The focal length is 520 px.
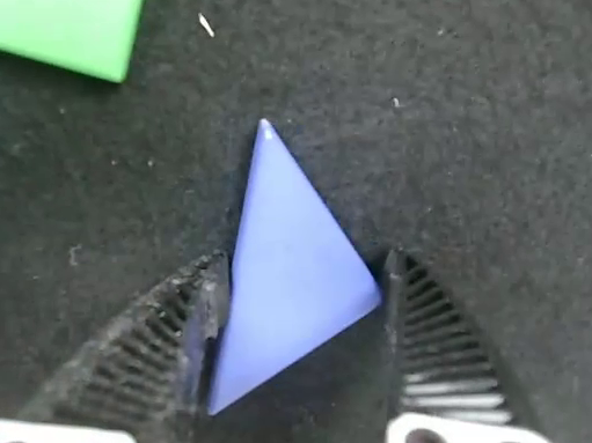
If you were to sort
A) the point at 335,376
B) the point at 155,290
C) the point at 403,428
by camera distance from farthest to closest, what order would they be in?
the point at 335,376 → the point at 155,290 → the point at 403,428

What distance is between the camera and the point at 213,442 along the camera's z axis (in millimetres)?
133

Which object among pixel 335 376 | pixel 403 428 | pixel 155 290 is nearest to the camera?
pixel 403 428

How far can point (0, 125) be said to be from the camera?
105mm

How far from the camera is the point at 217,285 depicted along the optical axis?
116 millimetres

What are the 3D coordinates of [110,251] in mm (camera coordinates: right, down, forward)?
(-42, 7, 117)

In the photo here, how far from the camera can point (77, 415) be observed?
3.19 inches

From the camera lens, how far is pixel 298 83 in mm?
111

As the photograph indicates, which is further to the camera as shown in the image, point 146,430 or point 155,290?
point 155,290

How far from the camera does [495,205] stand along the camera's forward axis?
0.132 meters

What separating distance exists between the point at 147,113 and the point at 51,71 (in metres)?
0.021

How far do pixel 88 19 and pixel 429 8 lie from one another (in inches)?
2.78

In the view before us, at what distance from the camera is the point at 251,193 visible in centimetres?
11.7

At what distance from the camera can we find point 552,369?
0.494 feet

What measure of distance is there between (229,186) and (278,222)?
0.045 ft

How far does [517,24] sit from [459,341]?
0.072m

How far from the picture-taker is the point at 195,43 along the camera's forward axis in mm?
106

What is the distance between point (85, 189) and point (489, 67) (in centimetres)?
9.4

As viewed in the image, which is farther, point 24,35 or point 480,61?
point 480,61

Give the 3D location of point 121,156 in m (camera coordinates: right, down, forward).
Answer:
(-0.038, -0.014, 0.111)

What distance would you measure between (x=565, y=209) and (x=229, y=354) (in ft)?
0.299

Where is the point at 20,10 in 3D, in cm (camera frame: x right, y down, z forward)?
(-5.2, -3.9, 9.5)
